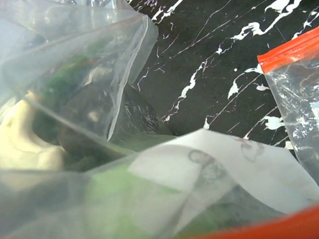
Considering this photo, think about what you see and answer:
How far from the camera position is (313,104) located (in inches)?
5.53

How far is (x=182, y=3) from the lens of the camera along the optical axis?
274 millimetres

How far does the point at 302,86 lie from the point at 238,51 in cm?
6.6

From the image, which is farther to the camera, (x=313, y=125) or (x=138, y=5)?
(x=138, y=5)

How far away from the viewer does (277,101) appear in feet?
0.515

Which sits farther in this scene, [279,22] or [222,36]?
[222,36]

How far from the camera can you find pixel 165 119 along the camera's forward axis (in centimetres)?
20.1

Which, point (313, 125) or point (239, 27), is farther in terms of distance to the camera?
point (239, 27)

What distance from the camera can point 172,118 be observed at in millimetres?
199

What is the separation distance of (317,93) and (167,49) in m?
0.145

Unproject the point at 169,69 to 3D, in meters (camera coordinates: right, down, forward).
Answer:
(0.009, -0.045, 0.230)

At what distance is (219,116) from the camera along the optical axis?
0.578 ft

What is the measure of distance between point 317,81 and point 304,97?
0.038ft

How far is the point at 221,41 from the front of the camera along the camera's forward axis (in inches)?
8.40

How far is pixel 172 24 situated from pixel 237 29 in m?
0.077

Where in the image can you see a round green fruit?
[126, 201]

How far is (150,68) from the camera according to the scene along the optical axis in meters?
0.245

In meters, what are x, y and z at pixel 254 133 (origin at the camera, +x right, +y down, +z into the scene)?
(0.060, 0.009, 0.156)
